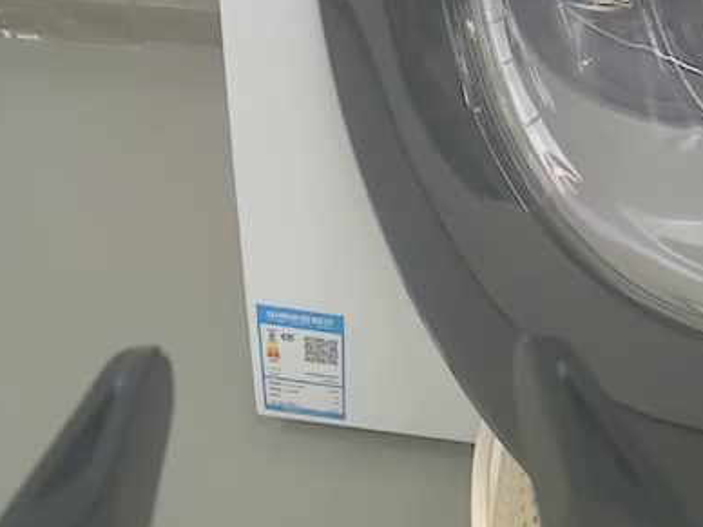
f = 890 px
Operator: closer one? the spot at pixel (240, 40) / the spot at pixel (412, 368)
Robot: spot at pixel (240, 40)
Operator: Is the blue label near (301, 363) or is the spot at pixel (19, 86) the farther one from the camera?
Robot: spot at pixel (19, 86)
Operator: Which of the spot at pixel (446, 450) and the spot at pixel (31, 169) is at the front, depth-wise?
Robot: spot at pixel (446, 450)
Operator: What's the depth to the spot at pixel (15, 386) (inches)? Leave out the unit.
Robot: 29.7
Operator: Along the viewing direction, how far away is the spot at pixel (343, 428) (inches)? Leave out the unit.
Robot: 28.1
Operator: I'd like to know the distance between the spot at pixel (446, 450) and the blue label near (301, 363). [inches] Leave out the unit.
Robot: 5.3
